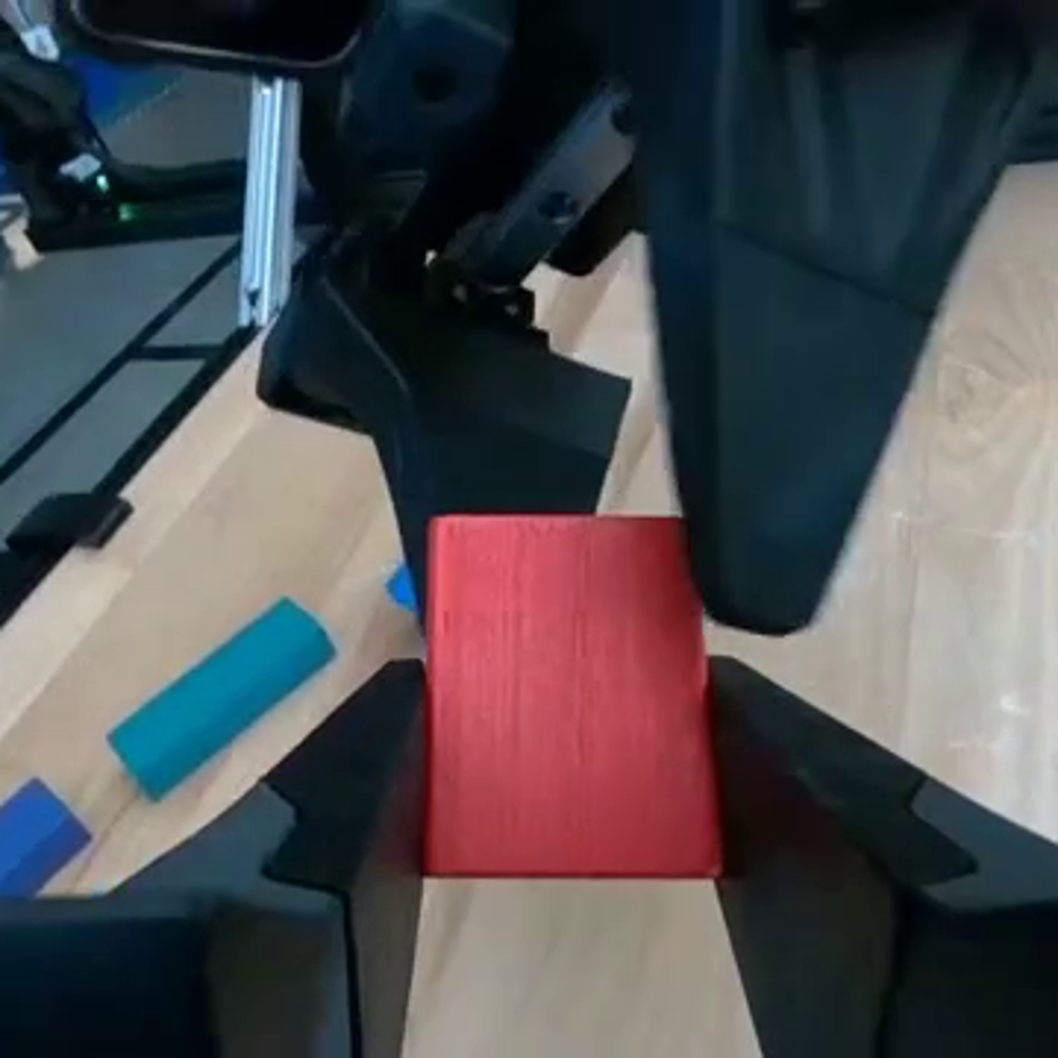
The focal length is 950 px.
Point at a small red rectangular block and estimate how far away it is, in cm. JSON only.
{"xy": [568, 662], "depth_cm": 10.0}
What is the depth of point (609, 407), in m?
0.175
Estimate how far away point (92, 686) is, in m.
0.336
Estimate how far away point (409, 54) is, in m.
0.137
